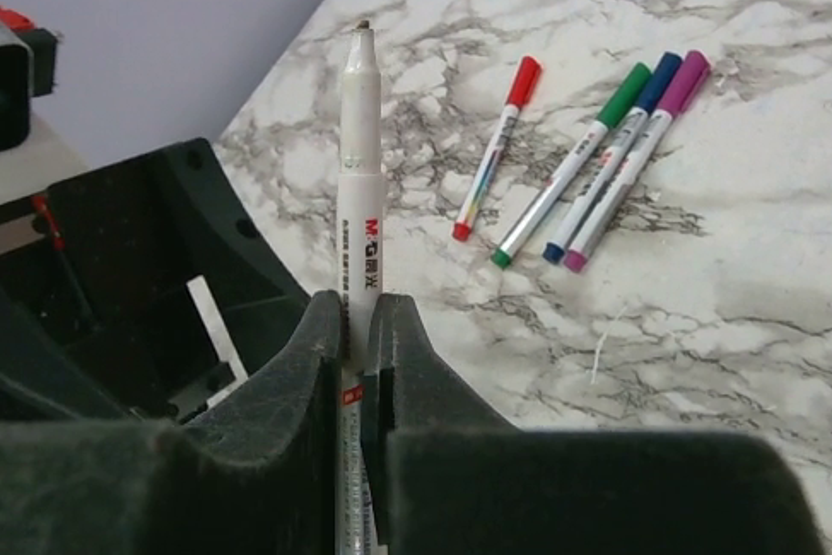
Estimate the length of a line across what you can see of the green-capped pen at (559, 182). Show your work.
Actual size ≈ 14.0 cm
Endpoints: (497, 263), (647, 68)
Size in the image = sqrt((647 - 497)^2 + (263 - 68)^2) = 246 px
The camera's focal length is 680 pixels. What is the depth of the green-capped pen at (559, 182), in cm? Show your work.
Depth = focal length * actual size / size in the image = 680 * 14.0 / 246 = 38.7 cm
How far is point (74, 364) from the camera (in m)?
0.18
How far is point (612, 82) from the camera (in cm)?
40.7
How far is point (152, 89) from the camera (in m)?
0.71
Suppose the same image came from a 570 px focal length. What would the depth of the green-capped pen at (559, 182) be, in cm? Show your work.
Depth = focal length * actual size / size in the image = 570 * 14.0 / 246 = 32.4 cm
